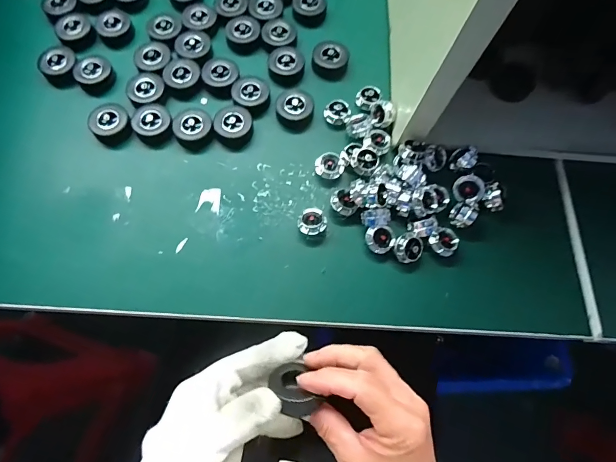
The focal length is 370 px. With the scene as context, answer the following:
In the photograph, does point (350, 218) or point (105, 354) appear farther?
point (105, 354)

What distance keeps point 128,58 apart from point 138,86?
0.051 meters

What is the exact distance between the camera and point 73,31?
389 millimetres

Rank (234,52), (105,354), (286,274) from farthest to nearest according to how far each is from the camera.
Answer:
(105,354), (234,52), (286,274)

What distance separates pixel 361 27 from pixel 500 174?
0.229 metres

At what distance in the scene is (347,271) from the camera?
1.088 feet

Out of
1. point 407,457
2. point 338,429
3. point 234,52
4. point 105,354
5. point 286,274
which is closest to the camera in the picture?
point 407,457

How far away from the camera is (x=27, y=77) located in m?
0.366

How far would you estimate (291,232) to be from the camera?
1.103 feet

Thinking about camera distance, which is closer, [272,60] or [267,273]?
[267,273]

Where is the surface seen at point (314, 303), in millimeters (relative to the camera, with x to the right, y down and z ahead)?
(5, 64, 325)

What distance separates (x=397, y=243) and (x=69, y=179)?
310 mm

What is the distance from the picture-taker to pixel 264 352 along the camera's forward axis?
27.3 cm

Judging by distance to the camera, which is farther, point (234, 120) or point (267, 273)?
point (234, 120)

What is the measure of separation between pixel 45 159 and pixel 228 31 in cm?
23.2

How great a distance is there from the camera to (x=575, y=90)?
389 mm

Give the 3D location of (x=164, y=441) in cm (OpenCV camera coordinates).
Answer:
(-9.8, 14.4, 24.6)

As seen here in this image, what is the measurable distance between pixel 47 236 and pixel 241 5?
0.320 metres

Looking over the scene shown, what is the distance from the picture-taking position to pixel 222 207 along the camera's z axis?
1.112ft

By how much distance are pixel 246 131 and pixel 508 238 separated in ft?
0.864

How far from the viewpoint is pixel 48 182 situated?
33.8 centimetres

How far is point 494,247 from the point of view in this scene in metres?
0.345

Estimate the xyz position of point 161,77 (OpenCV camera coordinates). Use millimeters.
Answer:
(-151, -158, 372)
